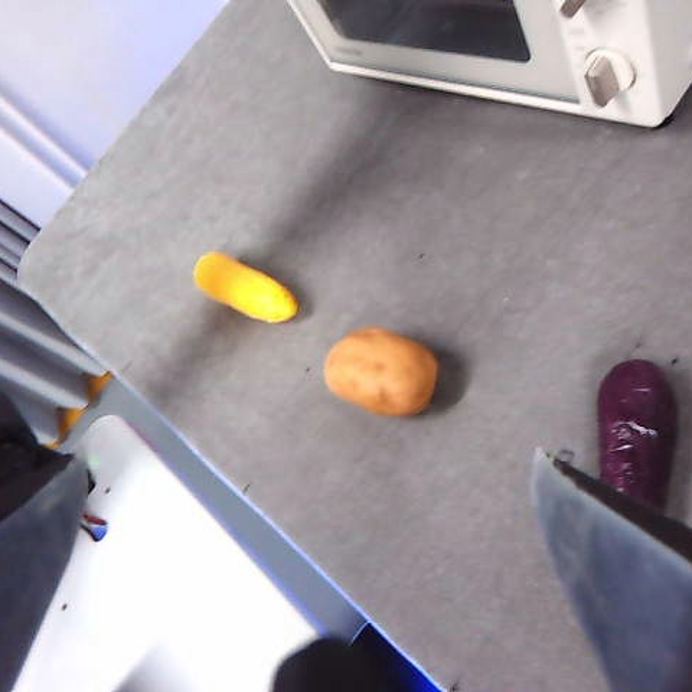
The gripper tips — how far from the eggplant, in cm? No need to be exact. Around 31 cm
